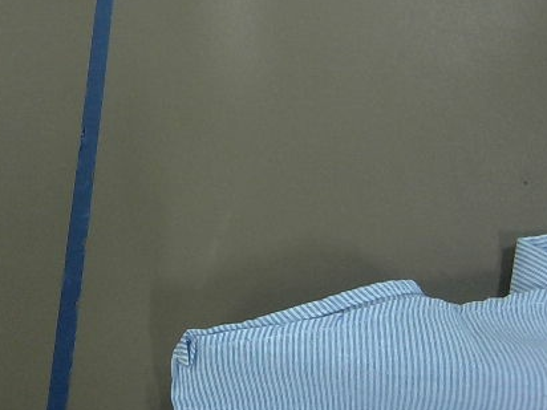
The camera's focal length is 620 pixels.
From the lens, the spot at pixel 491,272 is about 33.0 centimetres away.
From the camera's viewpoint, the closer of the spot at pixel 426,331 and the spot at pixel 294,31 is the spot at pixel 426,331.
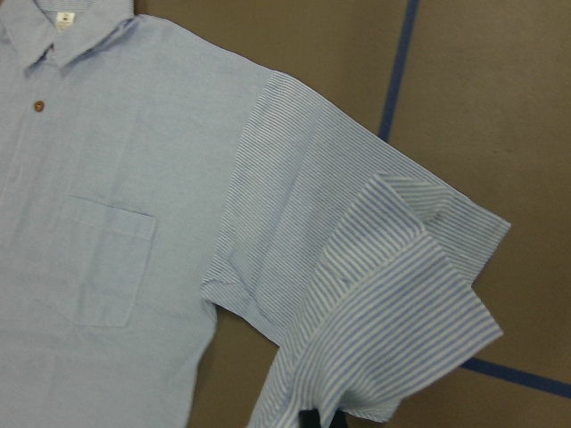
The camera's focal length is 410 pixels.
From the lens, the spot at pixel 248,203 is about 38.1 centimetres away.
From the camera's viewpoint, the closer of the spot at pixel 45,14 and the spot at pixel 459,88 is the spot at pixel 459,88.
